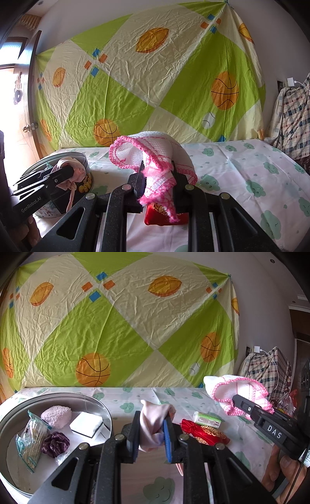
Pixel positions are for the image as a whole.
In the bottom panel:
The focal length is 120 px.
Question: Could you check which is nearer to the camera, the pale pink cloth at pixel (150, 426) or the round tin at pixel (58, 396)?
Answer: The pale pink cloth

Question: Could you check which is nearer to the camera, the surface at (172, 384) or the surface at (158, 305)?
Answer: The surface at (158, 305)

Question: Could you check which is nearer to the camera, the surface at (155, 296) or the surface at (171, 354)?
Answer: The surface at (155, 296)

